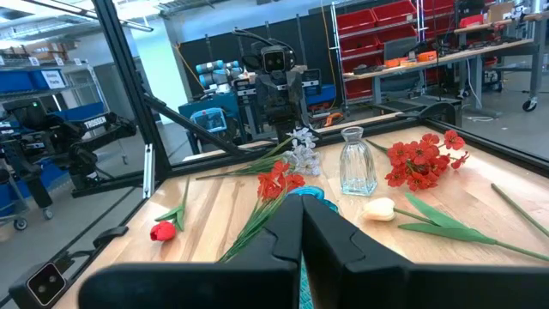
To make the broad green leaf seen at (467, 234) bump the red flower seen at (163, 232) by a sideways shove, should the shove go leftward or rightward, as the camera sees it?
Leftward

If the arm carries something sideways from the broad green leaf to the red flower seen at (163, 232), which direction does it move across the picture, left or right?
Left

